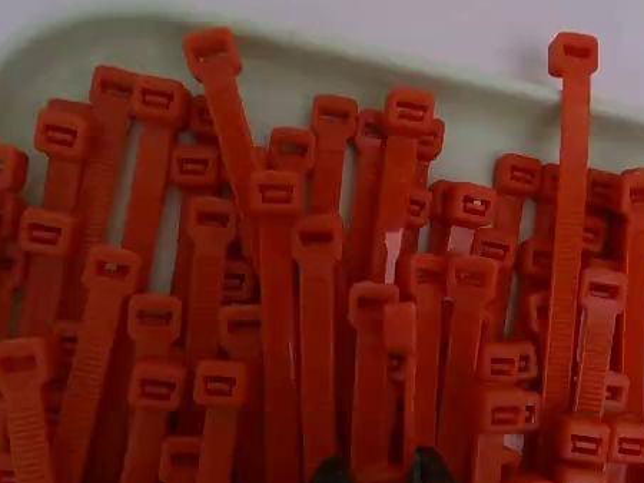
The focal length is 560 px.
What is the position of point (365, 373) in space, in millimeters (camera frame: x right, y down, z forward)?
(8, 24, 101)

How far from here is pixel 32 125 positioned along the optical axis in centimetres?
11.5

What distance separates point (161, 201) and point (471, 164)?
6.5cm

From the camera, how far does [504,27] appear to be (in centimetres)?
13.0

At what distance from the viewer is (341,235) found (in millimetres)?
105

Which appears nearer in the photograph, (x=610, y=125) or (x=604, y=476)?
(x=604, y=476)

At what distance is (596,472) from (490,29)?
0.098 meters

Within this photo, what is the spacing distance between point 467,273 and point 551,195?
28 millimetres

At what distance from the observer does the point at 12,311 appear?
4.28 inches

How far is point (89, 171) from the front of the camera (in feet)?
0.369

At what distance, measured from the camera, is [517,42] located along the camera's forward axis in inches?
5.09

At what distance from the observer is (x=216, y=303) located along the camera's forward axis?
107 mm

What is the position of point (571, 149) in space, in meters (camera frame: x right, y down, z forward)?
(0.051, -0.019, 0.111)

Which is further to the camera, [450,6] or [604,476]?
[450,6]

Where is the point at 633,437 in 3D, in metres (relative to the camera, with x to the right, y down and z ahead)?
(0.061, 0.038, 0.101)

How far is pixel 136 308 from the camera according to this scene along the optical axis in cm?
10.4

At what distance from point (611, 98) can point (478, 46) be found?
0.113ft

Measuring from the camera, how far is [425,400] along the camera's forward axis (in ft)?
0.331

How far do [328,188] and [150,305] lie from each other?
41 mm

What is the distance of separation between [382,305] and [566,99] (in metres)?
0.057
